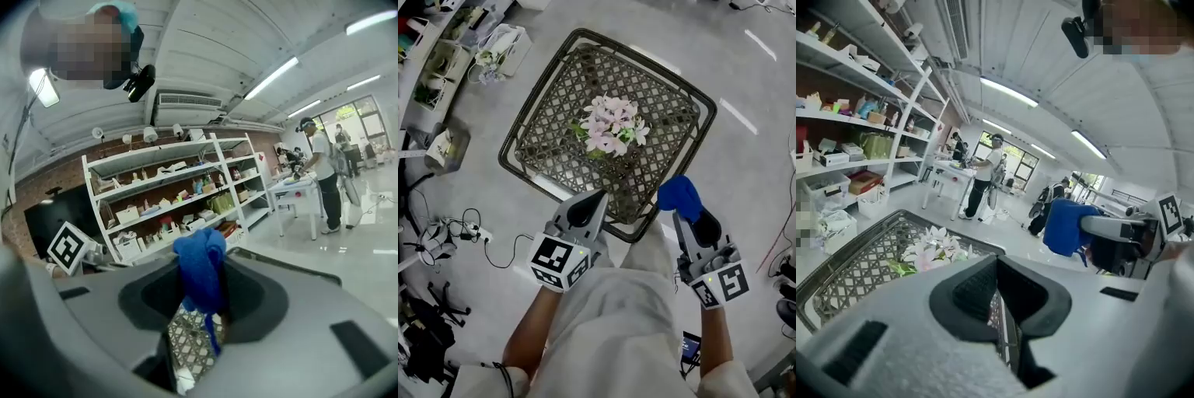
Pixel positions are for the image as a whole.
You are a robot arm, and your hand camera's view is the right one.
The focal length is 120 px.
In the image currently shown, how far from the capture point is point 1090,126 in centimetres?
198.3

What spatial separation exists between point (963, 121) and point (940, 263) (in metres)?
6.033

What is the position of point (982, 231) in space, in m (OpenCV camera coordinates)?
(-0.205, 0.565, 1.948)

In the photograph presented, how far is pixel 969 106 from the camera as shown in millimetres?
3572

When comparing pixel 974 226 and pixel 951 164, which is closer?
pixel 951 164

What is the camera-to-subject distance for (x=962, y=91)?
2876 millimetres

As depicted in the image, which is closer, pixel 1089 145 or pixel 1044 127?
pixel 1089 145

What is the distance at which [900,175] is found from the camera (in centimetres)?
197.5

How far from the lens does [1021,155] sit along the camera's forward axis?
4.717 metres

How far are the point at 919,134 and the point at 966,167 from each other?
111.5 centimetres

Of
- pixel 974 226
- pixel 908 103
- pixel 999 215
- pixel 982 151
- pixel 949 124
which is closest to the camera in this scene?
pixel 908 103

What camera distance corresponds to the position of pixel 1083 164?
13.965 feet

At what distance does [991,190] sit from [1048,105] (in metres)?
2.309

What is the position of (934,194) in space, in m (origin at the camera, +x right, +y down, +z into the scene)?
(-1.317, -0.109, 2.393)

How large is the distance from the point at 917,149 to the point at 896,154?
0.923 metres

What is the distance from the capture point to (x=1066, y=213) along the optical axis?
0.152 m

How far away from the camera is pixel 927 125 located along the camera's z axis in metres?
2.043
